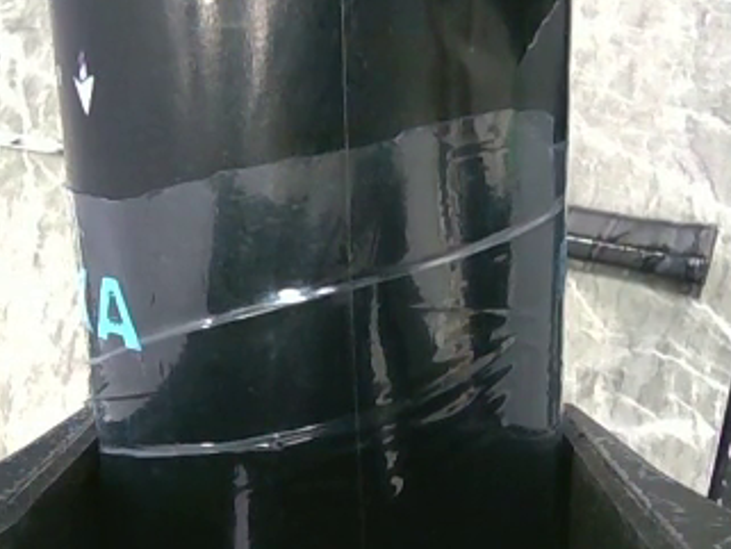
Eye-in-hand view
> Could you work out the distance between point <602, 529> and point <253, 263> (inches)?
Approximately 2.1 in
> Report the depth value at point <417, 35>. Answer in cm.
Approximately 8.8 cm
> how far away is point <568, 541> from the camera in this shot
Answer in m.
Approximately 0.123 m
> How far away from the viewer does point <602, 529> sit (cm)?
Approximately 10.7 cm
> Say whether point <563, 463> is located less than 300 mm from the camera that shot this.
Yes
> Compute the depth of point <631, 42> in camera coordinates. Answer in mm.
Approximately 431 mm
